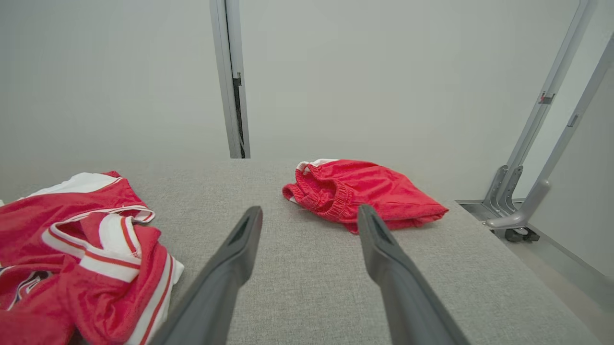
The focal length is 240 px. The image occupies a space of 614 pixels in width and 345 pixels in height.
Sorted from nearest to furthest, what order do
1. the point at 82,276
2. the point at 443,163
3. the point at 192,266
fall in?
1. the point at 82,276
2. the point at 192,266
3. the point at 443,163

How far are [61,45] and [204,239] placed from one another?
1.842 feet

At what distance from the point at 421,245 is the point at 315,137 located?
41.6 centimetres

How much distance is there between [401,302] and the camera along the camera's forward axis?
0.214ft

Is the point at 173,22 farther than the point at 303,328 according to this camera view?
Yes

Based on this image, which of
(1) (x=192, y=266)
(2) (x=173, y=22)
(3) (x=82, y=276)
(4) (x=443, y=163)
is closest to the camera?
(3) (x=82, y=276)

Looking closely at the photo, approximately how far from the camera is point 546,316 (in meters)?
0.215

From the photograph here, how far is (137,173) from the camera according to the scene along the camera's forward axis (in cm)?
35.7

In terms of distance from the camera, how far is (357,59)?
0.563m

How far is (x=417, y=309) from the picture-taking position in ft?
0.200

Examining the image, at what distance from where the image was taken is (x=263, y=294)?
0.690 ft

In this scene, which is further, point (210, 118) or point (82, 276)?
point (210, 118)

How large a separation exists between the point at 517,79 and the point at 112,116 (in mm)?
1082

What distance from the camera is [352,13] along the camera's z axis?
1.693ft

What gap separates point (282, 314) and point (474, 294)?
193 millimetres

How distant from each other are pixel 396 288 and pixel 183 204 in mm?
297

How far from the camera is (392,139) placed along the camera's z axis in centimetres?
68.0

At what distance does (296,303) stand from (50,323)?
17.2 centimetres

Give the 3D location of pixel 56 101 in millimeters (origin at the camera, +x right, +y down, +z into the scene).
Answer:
(-568, -159, 506)

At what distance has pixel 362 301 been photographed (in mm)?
213

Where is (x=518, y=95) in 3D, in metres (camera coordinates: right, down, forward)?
(0.639, -0.230, 0.681)

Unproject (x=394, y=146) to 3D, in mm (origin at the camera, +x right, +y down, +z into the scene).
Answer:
(260, -74, 693)

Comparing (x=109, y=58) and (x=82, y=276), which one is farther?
(x=109, y=58)
